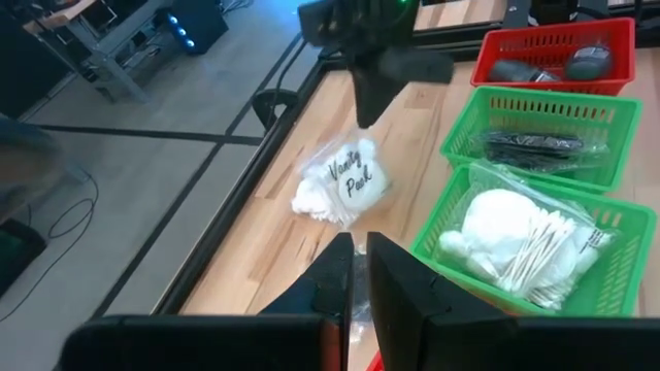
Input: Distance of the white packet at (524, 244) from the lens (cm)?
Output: 25.0
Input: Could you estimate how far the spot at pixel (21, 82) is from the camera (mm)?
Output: 3392
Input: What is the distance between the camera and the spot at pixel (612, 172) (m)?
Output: 0.280
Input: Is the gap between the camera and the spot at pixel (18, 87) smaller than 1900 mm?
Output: no
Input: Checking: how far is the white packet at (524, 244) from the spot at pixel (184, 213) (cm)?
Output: 195.0
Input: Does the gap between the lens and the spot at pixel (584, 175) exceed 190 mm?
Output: yes
